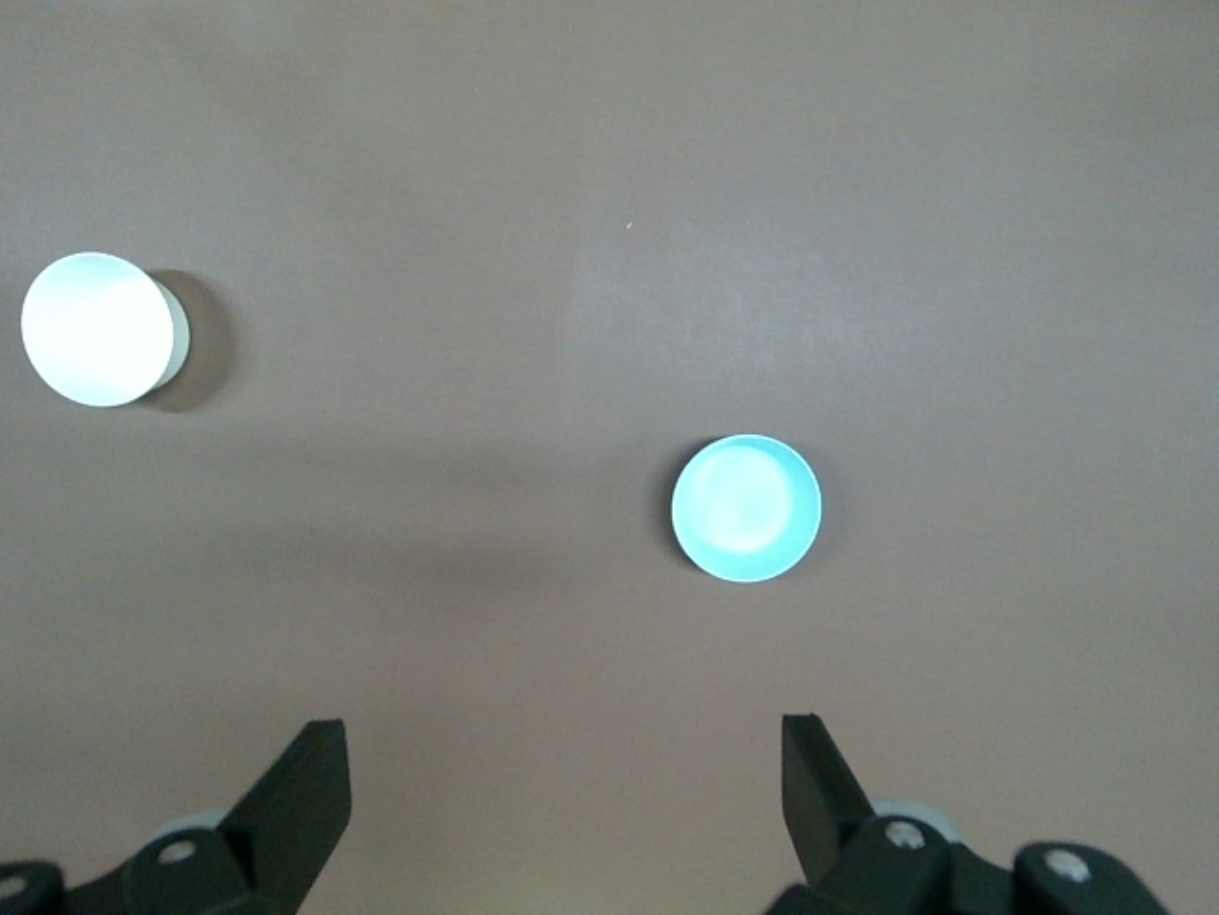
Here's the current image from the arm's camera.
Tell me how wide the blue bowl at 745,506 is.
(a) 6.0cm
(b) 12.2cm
(b) 12.2cm
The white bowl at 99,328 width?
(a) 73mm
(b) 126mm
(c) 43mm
(b) 126mm
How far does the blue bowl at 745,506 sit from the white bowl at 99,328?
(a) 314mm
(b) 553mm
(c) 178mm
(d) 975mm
(b) 553mm
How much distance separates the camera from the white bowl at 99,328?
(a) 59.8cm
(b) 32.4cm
(a) 59.8cm
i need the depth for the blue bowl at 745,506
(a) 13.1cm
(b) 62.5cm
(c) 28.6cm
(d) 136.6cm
(b) 62.5cm
